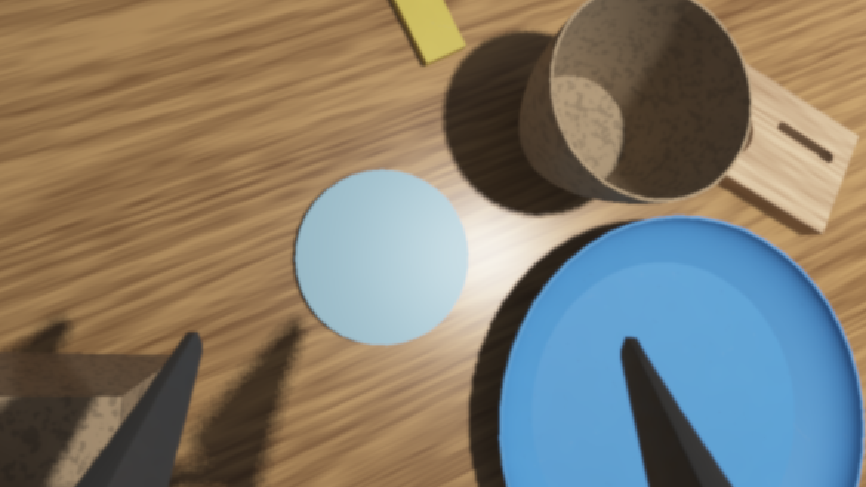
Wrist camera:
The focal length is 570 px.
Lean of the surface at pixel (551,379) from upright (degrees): 90
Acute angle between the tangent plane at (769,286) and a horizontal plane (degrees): 31
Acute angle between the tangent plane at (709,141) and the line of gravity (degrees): 7
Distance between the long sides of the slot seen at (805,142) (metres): 0.007
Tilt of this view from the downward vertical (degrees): 13
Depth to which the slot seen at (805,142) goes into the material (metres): 0.009
